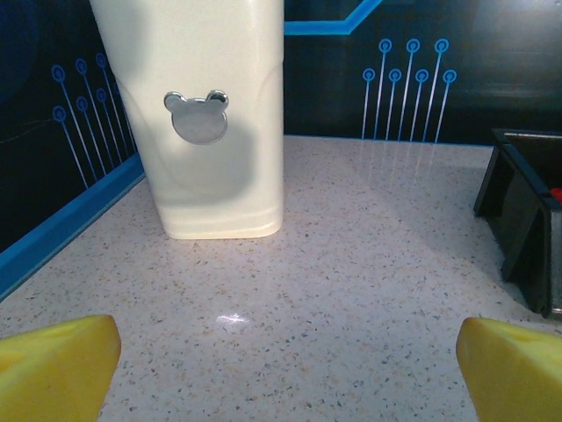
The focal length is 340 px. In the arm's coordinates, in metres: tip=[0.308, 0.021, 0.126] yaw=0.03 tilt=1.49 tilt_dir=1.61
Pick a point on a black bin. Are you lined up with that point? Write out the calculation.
Black bin: at (520, 208)
Spot straight below the gripper: below the picture
Gap right in the picture ≈ 0.176 m
Gap up in the picture ≈ 0.162 m
Picture right, in the arm's axes = (cos(yaw), sin(yaw)) = (cos(0.03), sin(0.03)) = (1.000, 0.030)
Picture up, in the arm's axes = (-sin(yaw), cos(yaw)) = (-0.030, 1.000)
Move = gap right × picture right + gap up × picture up = 0.176 × (1.000, 0.030) + 0.162 × (-0.030, 1.000) = (0.171, 0.167) m
Target = tip + move = (0.308, 0.021) + (0.171, 0.167) = (0.479, 0.188) m
Length of the move = √(0.171² + 0.167²) = 0.239 m
Lined up (within 0.02 m)? 0.239 ≥ 0.02, so no
